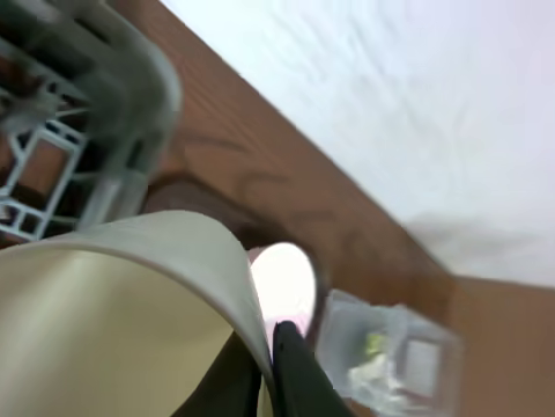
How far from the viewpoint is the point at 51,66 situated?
241 mm

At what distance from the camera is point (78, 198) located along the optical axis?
25.3cm

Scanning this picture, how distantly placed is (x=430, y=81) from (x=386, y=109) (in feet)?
0.196

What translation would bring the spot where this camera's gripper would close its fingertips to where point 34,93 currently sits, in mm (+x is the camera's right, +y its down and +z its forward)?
(-154, -109, 141)

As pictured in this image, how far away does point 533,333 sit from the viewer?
2.768 ft

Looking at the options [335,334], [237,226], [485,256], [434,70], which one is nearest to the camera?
[434,70]

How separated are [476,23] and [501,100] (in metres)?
0.095

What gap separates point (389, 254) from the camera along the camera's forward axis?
0.679m

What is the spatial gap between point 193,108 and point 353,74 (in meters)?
0.154

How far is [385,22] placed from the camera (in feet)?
0.961

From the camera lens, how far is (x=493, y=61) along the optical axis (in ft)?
0.997

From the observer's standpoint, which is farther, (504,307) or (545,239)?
(504,307)

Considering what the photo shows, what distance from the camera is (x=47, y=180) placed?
245mm

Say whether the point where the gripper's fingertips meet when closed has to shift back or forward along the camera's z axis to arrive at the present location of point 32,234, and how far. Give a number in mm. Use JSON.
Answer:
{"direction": "forward", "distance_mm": 144}

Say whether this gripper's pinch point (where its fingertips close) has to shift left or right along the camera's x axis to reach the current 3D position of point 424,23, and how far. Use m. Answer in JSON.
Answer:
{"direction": "right", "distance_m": 0.115}

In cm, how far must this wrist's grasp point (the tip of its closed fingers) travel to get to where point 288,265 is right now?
31.1

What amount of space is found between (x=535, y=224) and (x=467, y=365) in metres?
0.475

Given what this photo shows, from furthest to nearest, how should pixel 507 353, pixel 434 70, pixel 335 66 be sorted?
pixel 507 353 → pixel 335 66 → pixel 434 70

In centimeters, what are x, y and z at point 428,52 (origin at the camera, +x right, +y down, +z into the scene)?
(12.2, -12.7, 31.0)

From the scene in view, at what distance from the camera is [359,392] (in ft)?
1.838

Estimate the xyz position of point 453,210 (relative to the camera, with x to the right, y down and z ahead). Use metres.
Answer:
(0.273, 0.003, 0.594)

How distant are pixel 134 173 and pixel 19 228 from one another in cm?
9.6

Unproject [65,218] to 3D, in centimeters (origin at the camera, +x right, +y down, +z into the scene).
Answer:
(-14.7, 0.7, 25.2)

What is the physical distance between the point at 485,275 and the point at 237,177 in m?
0.764

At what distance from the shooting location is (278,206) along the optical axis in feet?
1.464

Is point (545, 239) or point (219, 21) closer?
point (219, 21)

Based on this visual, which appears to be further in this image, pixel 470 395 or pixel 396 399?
pixel 470 395
